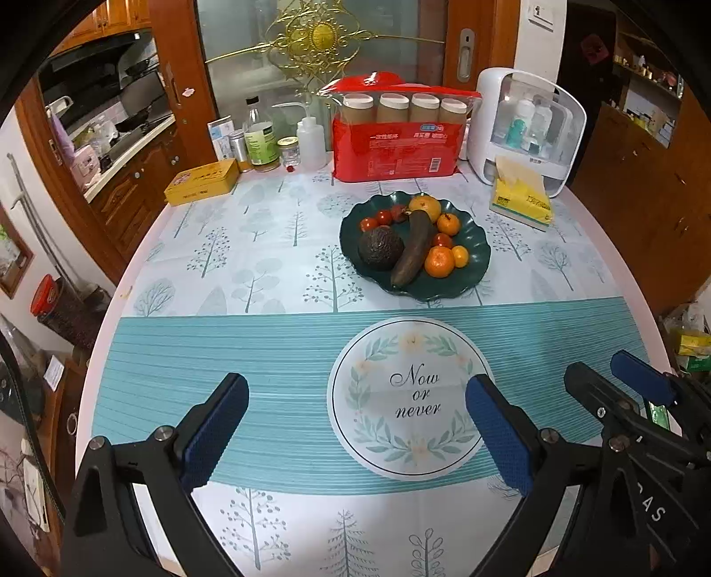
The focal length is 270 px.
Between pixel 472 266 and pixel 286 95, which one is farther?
pixel 286 95

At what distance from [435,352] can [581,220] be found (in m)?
0.568

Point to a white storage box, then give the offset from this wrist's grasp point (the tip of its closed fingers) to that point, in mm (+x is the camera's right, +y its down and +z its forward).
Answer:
(524, 128), offset (406, -444, 328)

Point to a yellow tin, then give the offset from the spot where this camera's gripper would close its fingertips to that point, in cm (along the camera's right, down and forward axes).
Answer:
[202, 181], offset (-35.1, -31.1, 38.9)

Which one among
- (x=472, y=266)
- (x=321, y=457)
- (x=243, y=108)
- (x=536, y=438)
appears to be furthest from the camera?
(x=243, y=108)

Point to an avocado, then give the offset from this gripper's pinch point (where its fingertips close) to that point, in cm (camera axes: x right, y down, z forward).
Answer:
(380, 248), offset (3.5, -10.4, 22.2)

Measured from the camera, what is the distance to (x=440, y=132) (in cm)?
44.9

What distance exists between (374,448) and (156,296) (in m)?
0.421

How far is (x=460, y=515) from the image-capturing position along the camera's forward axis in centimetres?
20.9

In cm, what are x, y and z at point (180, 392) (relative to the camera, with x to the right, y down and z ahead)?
(-23.0, 12.2, 29.4)

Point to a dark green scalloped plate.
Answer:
[477, 255]

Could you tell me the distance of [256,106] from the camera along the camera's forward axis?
1.546 ft

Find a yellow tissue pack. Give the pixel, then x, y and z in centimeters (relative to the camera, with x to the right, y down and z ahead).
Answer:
[520, 199], at (32.6, -19.8, 43.7)

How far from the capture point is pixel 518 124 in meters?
0.466

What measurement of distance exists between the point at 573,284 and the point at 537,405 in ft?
0.838

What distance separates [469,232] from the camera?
16.67 inches

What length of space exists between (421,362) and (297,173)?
0.505 meters

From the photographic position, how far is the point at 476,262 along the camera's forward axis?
0.385m

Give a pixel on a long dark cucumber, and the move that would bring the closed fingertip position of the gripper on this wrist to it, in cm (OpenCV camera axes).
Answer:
[413, 254], offset (7.9, -9.6, 22.3)

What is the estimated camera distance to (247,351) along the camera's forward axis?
0.330m

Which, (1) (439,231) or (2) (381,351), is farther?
(1) (439,231)

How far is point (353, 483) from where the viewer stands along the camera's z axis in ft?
0.787

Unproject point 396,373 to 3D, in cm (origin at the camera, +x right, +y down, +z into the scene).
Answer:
(5.0, 8.6, 31.1)
